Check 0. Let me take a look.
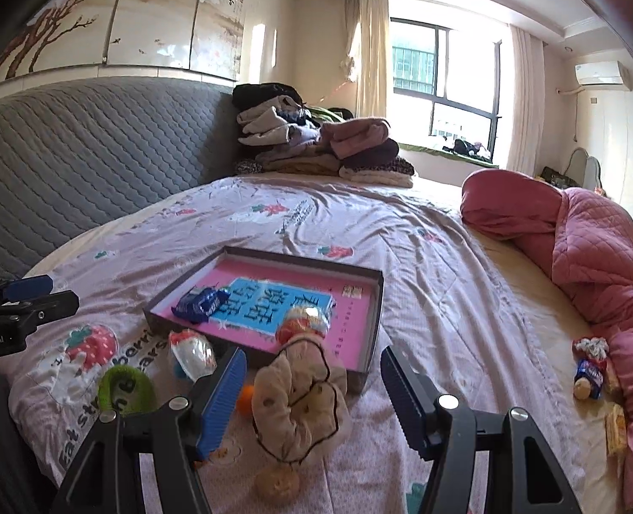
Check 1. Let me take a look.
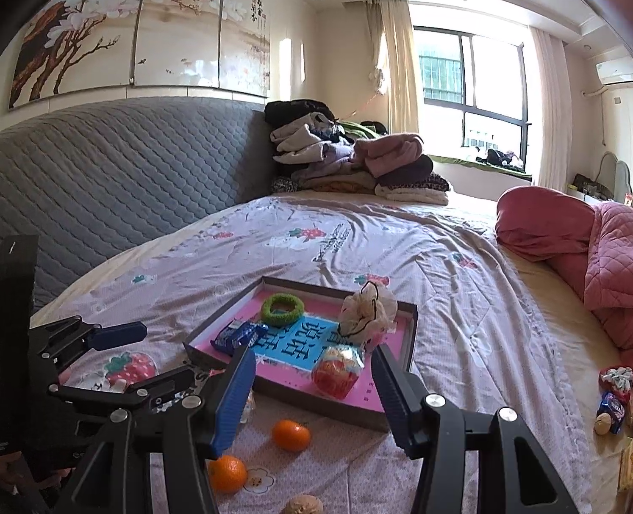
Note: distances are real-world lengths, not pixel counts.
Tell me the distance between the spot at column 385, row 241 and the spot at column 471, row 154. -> approx. 2695 mm
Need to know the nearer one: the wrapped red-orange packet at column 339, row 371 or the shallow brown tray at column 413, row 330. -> the wrapped red-orange packet
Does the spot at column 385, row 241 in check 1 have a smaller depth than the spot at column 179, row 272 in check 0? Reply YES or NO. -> NO
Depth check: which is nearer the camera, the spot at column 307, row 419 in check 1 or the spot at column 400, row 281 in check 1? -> the spot at column 307, row 419 in check 1
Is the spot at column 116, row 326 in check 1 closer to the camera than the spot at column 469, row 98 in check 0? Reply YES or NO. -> YES
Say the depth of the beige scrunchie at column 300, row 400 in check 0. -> approx. 192 mm
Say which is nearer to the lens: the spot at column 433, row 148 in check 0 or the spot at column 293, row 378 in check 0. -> the spot at column 293, row 378 in check 0
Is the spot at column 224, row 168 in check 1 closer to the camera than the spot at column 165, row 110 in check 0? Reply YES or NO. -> NO
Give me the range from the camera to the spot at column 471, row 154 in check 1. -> approx. 2502 mm
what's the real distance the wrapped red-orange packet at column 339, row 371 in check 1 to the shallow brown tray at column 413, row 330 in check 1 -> approx. 158 mm
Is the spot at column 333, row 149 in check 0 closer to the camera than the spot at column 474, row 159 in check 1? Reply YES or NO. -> YES
